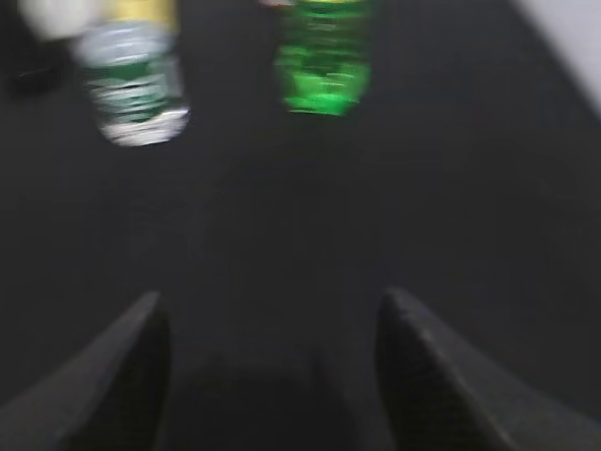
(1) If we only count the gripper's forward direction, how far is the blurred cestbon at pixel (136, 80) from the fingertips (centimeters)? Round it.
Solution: The approach depth from the fingertips to the blurred cestbon at pixel (136, 80) is about 25 cm.
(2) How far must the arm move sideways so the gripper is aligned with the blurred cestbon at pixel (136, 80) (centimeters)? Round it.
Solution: To line the gripper up with the blurred cestbon at pixel (136, 80), it needs to move 9 cm to the left.
